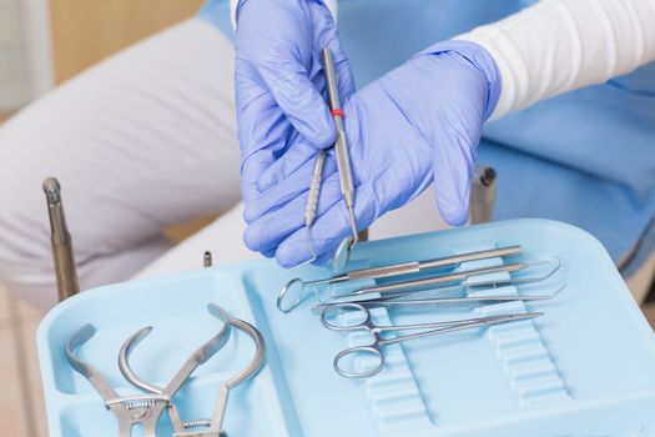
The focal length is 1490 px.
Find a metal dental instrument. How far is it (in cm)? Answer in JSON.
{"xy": [442, 302], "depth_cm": 90.7}
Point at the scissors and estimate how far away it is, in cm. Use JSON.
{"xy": [378, 330], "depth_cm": 88.5}
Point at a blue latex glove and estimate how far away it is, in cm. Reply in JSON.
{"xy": [394, 151], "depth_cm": 95.8}
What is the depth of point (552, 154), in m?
1.153
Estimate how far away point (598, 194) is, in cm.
118.1
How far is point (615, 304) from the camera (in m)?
0.913
